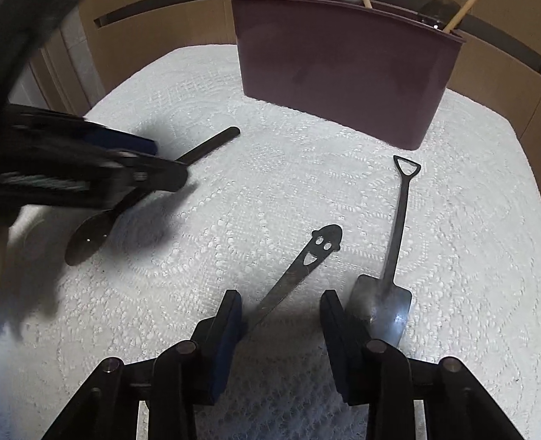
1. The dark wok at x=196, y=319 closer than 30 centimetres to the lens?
No dark wok visible
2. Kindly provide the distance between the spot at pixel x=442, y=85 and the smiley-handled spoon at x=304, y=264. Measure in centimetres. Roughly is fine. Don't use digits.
Fifteen centimetres
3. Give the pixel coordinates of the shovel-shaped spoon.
x=389, y=272
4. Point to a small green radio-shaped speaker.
No small green radio-shaped speaker in this image
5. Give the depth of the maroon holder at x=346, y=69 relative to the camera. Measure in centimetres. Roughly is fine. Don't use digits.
Sixteen centimetres
